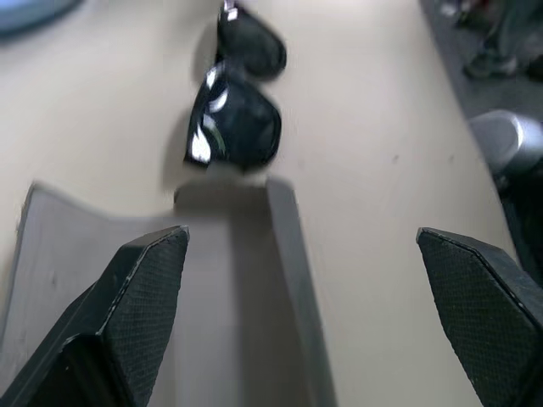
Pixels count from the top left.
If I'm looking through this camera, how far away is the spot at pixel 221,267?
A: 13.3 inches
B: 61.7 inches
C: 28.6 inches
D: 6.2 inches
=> D
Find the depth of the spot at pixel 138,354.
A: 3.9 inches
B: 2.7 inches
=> B
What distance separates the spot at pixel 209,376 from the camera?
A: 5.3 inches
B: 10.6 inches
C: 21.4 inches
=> A
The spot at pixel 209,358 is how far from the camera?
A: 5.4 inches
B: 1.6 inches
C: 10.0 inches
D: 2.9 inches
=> A
